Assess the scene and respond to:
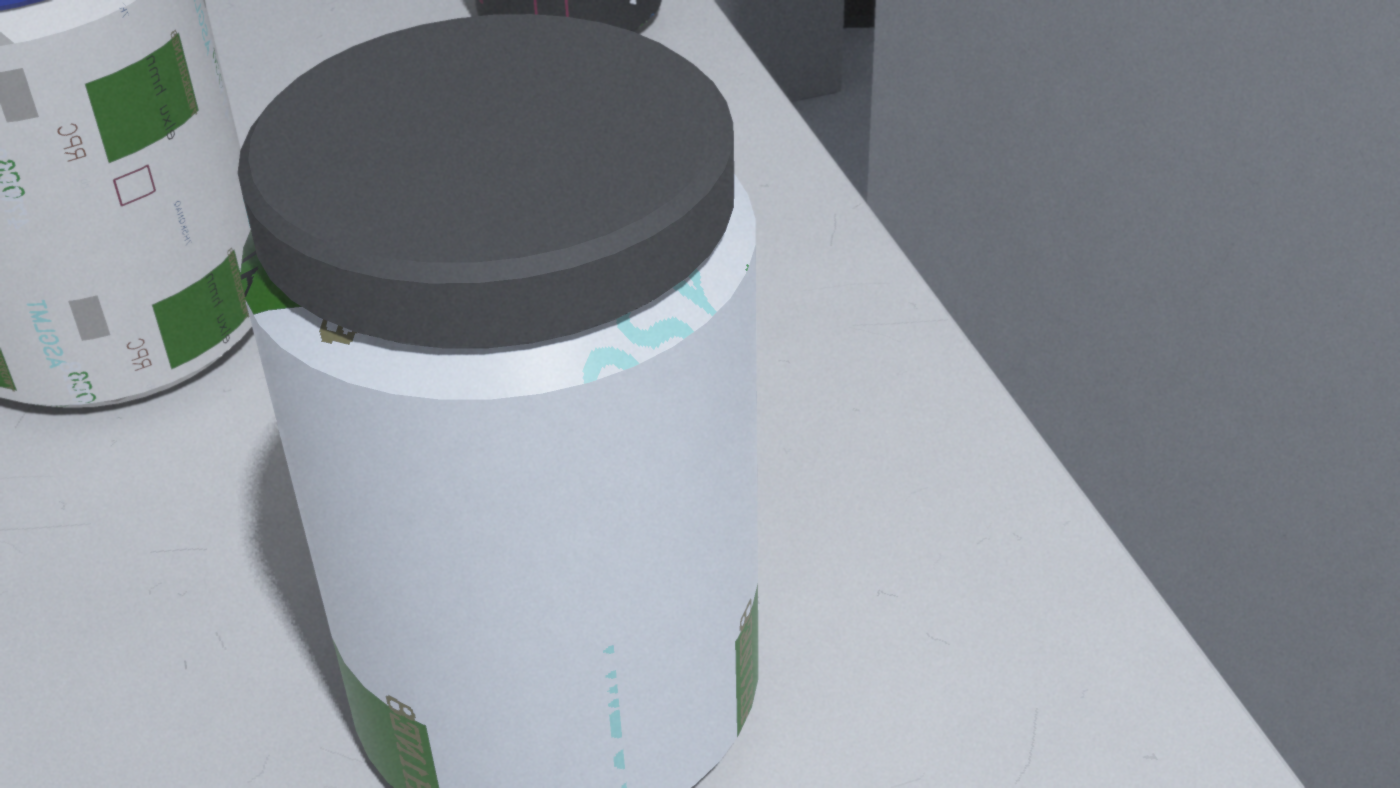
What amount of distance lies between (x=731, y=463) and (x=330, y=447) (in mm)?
65

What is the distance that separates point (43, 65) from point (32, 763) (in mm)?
142

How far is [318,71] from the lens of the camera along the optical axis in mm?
266

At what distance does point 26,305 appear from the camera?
1.247 feet

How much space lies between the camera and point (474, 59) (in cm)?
26.8

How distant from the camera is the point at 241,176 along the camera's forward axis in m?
0.246

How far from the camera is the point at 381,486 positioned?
250 millimetres

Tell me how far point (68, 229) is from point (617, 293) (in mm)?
188

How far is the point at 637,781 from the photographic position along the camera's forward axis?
299 millimetres

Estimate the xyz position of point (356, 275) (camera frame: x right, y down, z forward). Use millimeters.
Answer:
(-47, -16, 228)

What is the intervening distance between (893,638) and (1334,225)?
0.359 m

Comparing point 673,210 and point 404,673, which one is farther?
point 404,673

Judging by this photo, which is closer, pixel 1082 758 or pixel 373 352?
pixel 373 352

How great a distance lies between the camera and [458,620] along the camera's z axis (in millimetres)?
266

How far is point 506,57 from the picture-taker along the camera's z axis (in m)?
0.268

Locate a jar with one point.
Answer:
[517,396]

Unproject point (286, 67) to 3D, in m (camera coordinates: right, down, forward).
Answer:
(-0.133, -0.105, 0.535)

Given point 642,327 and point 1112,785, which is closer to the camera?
point 642,327
